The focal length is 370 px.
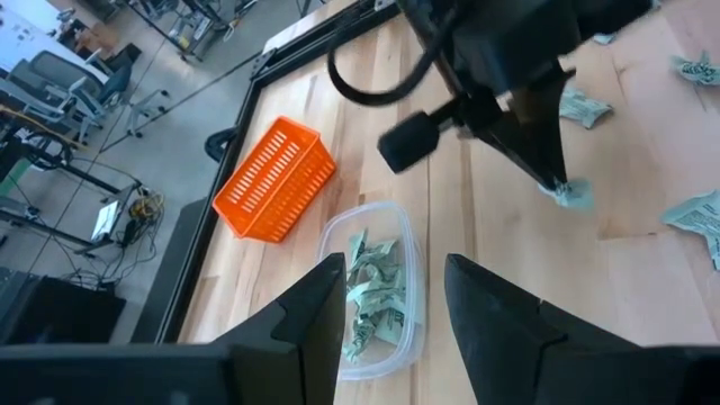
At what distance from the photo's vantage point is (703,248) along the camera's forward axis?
0.22m

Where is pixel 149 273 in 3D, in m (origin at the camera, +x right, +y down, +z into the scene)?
(-1.574, 0.491, 2.658)

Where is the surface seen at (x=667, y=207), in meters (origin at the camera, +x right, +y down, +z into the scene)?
(0.204, 0.000, 0.242)

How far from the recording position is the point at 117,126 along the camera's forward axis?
434.9cm

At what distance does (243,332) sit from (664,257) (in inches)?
10.69

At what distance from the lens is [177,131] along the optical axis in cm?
367.9

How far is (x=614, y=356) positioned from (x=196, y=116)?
4.01 meters

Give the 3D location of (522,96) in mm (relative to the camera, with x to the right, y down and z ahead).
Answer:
(107, -74, 244)

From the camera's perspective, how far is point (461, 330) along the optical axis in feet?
0.30

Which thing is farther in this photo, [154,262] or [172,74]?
[172,74]

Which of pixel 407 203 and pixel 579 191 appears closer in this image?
pixel 579 191

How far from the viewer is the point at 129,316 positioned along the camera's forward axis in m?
2.52

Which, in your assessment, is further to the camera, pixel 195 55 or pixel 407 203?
pixel 195 55

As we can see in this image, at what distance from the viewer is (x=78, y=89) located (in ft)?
12.33

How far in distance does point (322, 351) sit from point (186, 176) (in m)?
3.37

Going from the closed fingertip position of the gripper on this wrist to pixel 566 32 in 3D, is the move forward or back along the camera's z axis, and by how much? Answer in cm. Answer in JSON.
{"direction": "forward", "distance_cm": 6.5}

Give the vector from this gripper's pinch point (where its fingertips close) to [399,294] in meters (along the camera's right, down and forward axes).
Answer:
(0.020, 0.052, 0.190)

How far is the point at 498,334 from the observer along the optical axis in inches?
2.86

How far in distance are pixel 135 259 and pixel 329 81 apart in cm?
297.7

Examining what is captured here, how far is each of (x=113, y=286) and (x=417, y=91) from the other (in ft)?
10.63

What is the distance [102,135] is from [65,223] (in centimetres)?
117.2

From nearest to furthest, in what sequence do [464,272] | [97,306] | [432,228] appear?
[464,272] < [432,228] < [97,306]

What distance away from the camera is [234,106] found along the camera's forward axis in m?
3.17

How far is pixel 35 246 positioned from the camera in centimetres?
361.0

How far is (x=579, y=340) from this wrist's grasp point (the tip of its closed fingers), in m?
0.06

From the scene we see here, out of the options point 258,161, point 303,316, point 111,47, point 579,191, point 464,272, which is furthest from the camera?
point 111,47

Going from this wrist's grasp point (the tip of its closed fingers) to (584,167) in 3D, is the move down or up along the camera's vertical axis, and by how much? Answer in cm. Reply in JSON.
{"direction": "up", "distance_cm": 5.1}
